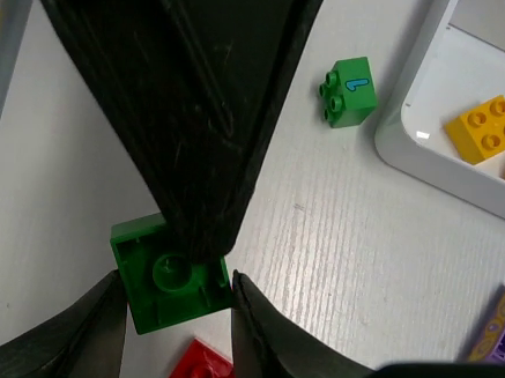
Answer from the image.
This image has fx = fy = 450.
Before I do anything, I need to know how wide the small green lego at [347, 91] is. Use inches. ~1.3 inches
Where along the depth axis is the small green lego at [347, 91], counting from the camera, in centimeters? ~26.6 centimeters
